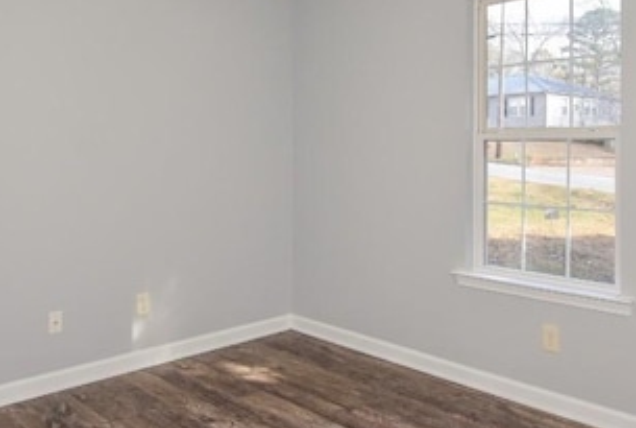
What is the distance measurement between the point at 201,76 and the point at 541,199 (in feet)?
6.98

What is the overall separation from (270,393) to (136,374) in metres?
0.81

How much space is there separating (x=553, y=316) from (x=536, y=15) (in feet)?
4.99

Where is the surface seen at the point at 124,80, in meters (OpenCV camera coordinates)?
(-1.11, -0.76, 3.60)

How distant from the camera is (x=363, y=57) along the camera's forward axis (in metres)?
4.01

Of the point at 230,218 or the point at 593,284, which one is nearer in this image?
the point at 593,284

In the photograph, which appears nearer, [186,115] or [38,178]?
[38,178]

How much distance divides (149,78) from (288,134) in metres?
1.15

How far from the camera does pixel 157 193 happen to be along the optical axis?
12.5ft

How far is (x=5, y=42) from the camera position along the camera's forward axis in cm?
313

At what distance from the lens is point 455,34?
3531 millimetres

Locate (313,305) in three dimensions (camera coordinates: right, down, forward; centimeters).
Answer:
(-3, 62, 447)

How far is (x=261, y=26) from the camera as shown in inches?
169

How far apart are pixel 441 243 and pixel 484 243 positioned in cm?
24

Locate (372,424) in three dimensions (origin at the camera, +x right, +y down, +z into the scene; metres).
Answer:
(0.25, 0.97, 3.09)

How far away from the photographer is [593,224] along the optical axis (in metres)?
3.16

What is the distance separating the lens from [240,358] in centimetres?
399

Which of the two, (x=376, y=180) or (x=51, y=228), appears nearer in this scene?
(x=51, y=228)

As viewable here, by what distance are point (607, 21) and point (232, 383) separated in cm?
265

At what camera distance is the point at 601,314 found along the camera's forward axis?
3.07 m

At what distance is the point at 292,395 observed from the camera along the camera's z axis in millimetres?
3419
